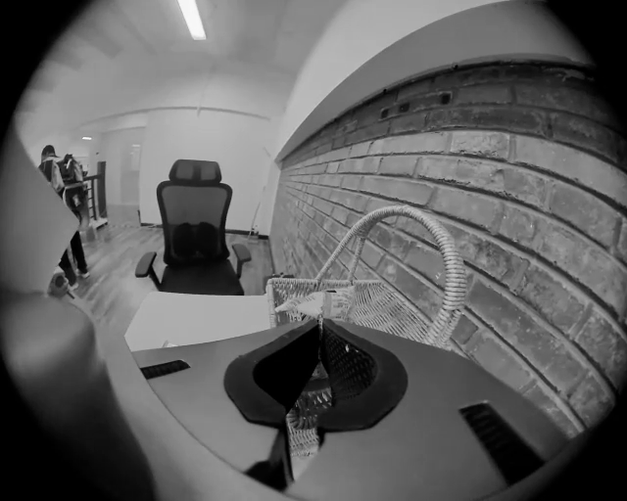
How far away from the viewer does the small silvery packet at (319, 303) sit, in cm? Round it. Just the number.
12
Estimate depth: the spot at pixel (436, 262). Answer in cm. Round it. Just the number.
22
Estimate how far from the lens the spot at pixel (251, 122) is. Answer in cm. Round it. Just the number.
181
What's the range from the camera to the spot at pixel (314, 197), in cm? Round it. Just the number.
75
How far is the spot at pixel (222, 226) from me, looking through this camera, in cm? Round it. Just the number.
96
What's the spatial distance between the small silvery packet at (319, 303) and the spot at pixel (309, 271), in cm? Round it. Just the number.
63
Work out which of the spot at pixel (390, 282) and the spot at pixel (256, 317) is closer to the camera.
spot at pixel (390, 282)
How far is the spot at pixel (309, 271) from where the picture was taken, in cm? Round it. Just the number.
74
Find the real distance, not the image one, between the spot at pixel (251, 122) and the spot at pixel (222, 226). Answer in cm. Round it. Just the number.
208
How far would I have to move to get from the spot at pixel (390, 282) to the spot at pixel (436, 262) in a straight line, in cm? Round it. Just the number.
11
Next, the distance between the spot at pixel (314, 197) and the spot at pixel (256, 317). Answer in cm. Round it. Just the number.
62
